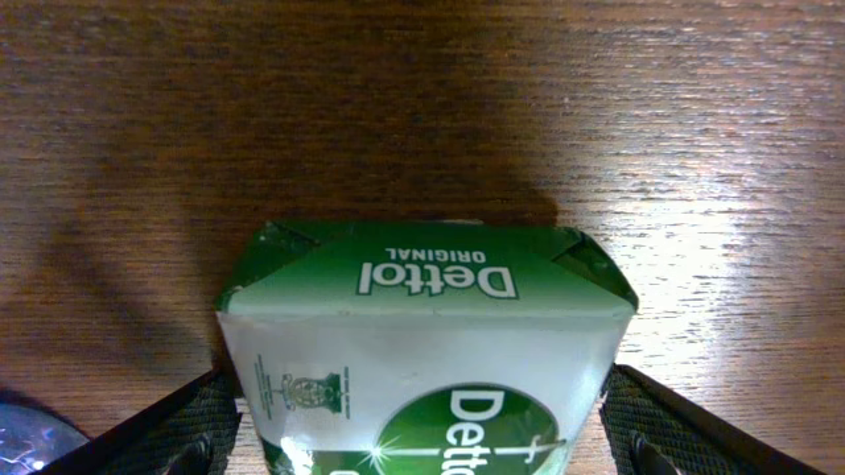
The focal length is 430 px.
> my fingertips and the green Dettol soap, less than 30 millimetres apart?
No.
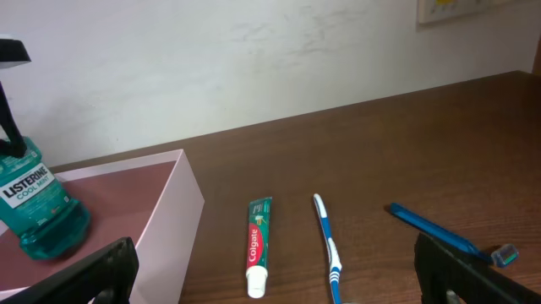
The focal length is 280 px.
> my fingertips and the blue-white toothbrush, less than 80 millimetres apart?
No.
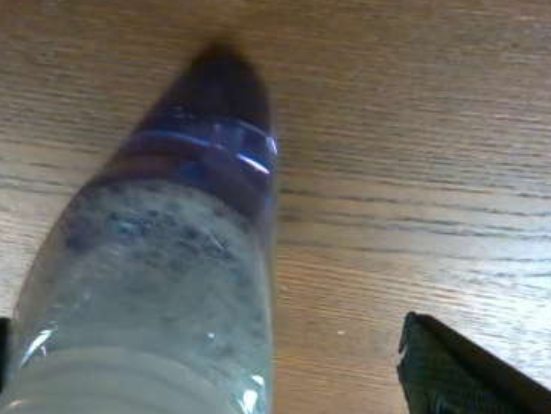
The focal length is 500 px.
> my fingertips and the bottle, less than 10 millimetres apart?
No.
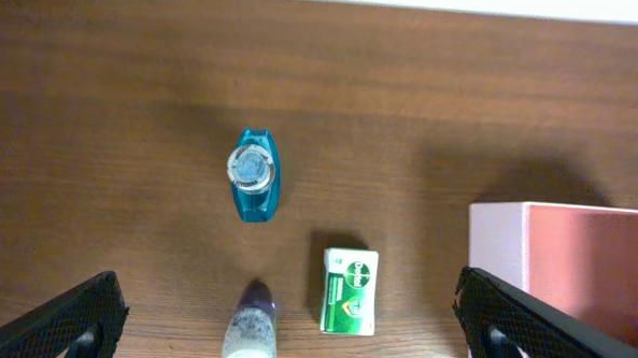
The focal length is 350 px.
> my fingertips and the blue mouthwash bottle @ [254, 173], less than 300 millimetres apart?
Yes.
